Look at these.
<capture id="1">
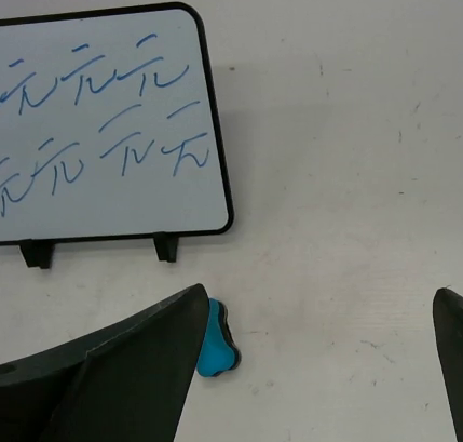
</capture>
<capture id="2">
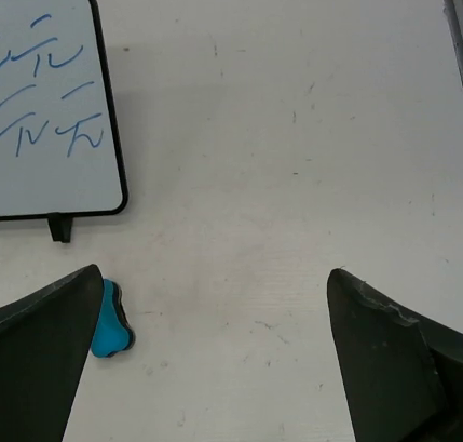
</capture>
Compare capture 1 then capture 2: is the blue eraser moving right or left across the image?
left
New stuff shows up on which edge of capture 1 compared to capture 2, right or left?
left
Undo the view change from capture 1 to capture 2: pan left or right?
left
